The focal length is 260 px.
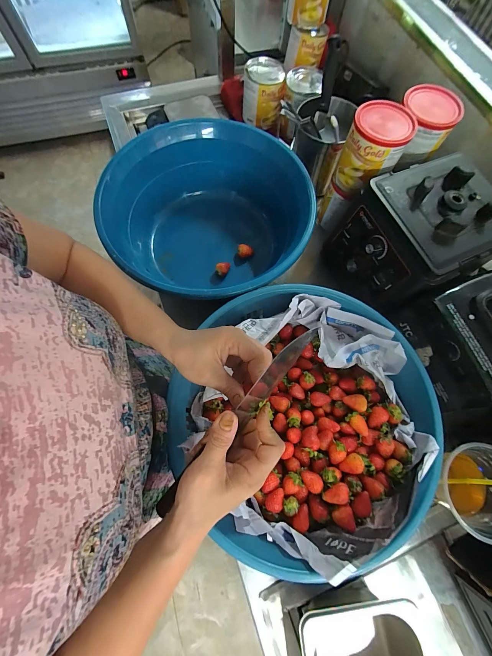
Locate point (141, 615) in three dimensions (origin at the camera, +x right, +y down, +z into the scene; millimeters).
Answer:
(-87, 241, 222)

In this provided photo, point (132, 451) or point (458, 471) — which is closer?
point (132, 451)

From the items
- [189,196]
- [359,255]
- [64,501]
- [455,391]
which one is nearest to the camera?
[64,501]

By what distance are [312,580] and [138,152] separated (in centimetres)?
72.6

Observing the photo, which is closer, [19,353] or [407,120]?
[19,353]

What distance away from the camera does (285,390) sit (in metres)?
0.440

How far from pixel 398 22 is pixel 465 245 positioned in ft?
1.881

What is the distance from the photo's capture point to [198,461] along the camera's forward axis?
22.4cm

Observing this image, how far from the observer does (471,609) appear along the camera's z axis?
40.6cm

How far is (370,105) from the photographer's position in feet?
1.424

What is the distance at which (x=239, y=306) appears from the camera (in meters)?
0.422

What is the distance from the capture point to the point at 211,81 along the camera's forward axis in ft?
2.514

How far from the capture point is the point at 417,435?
372 mm

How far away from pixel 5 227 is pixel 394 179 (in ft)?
1.680

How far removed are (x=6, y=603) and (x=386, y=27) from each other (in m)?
1.050

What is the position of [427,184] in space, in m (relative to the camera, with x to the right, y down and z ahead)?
(0.273, -0.216, 0.398)

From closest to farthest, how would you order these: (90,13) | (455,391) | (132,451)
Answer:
(132,451) < (455,391) < (90,13)

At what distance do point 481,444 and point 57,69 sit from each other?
230.5 cm

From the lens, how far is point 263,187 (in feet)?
1.894

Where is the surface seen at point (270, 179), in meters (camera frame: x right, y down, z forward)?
(0.052, -0.313, 0.559)

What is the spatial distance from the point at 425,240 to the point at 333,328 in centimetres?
18.9

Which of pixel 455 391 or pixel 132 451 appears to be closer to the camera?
pixel 132 451

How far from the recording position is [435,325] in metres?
0.404
